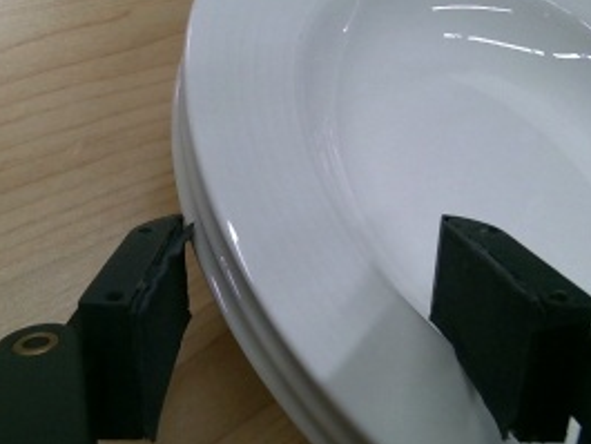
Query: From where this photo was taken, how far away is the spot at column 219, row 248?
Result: about 0.090 m
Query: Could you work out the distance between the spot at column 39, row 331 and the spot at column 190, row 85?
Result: about 0.054 m
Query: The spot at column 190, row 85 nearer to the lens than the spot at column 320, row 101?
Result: yes
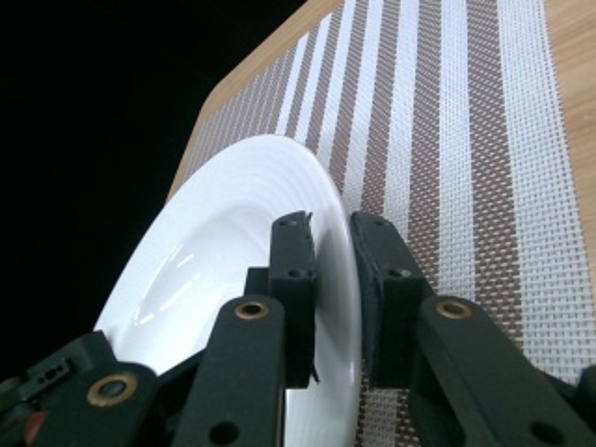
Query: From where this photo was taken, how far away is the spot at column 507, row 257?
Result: about 0.104 m
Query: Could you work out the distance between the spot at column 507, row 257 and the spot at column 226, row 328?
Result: about 0.077 m
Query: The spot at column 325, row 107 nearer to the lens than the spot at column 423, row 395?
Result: no
